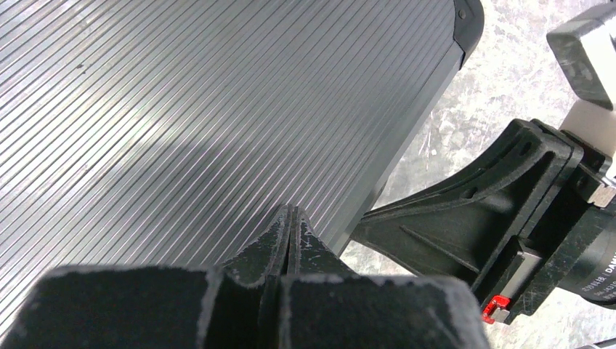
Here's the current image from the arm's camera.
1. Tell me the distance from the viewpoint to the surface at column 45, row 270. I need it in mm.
109 millimetres
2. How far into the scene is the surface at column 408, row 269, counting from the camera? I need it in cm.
19.4 centimetres
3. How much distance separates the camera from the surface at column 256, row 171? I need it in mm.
142 millimetres
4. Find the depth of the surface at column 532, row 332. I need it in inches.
16.9 inches
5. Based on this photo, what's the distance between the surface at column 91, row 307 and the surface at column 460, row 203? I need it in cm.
16.4 centimetres
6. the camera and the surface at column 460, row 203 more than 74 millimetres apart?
Yep
